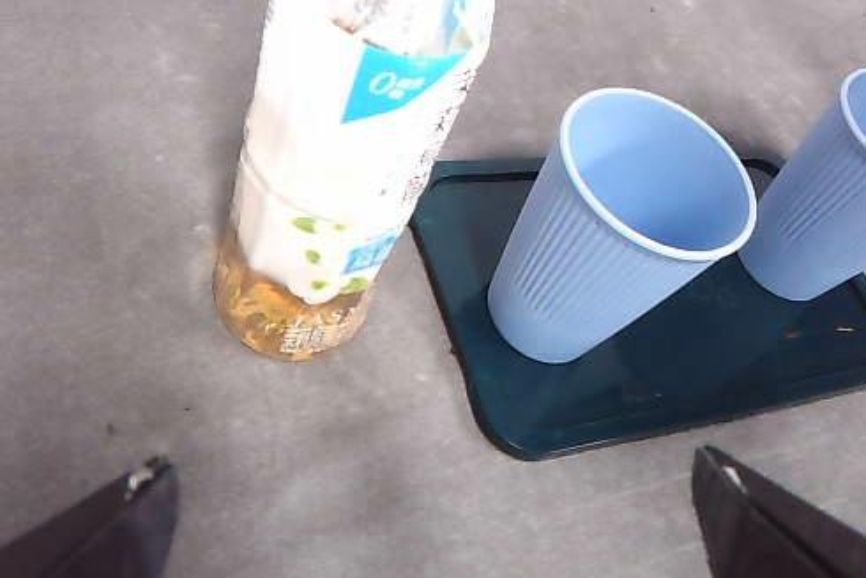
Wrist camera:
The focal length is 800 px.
Question: How far ahead along the tool axis is the dark tray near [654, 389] from the TCP?
Answer: about 23.4 cm

Question: lateral delta fingertips to the dark tray
Answer: 10.2 cm right

Question: How much left-right adjustment before the fingers are lined up with the jasmine tea bottle?
Answer: 2.4 cm left

Question: how much further forward from fingertips to the jasmine tea bottle
Answer: about 11.8 cm

Question: From what the wrist cam shows, up or down to be dead-on the jasmine tea bottle?
Answer: up

